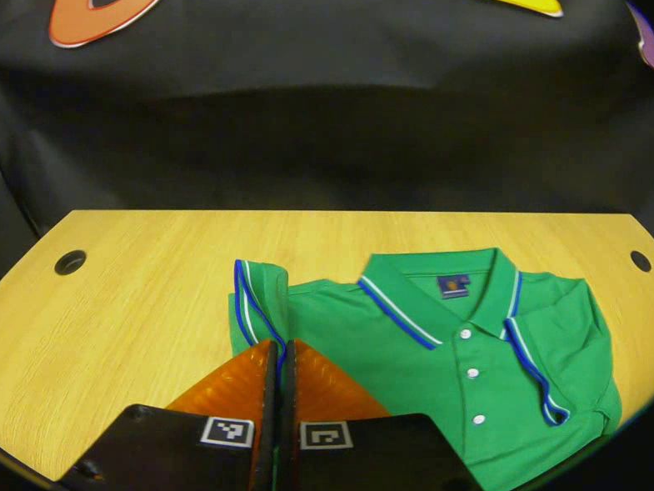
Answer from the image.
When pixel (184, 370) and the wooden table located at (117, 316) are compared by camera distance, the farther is the wooden table located at (117, 316).
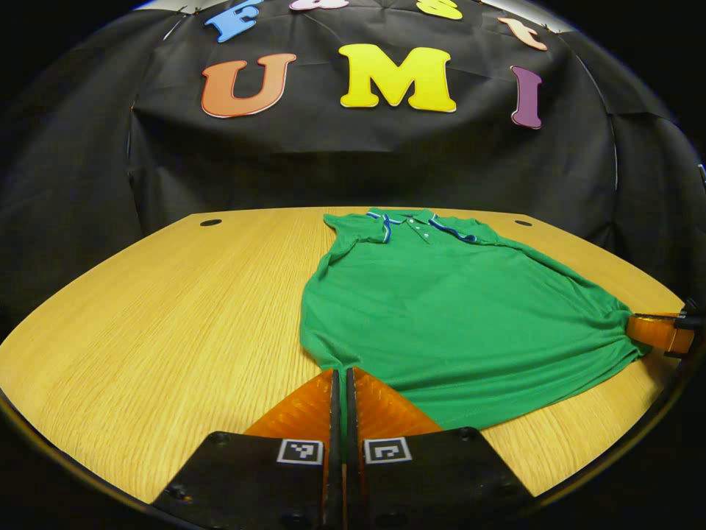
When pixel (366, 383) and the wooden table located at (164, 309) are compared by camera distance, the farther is the wooden table located at (164, 309).
